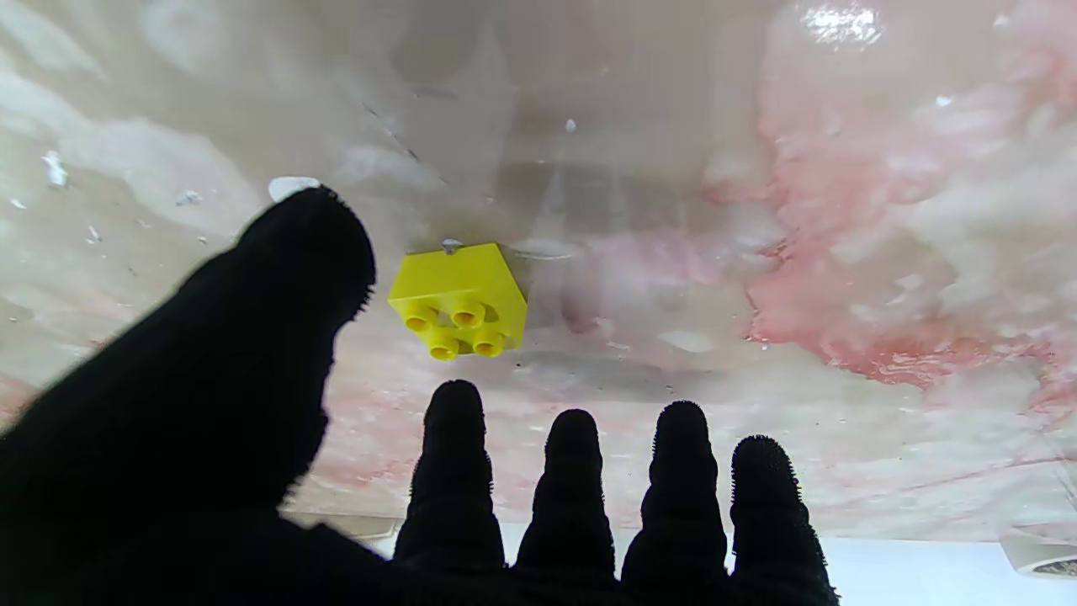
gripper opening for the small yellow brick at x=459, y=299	4.6 centimetres
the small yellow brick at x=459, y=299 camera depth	13.9 centimetres
